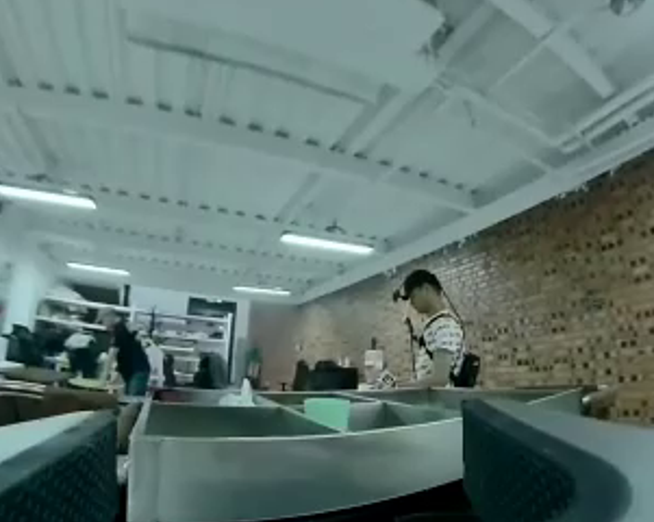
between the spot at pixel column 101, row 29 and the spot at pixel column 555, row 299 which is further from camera the spot at pixel column 555, row 299
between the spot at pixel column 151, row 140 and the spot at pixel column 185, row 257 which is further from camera the spot at pixel column 185, row 257
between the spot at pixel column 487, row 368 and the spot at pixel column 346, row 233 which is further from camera the spot at pixel column 346, row 233
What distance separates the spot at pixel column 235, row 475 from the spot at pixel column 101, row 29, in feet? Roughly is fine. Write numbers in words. eight feet
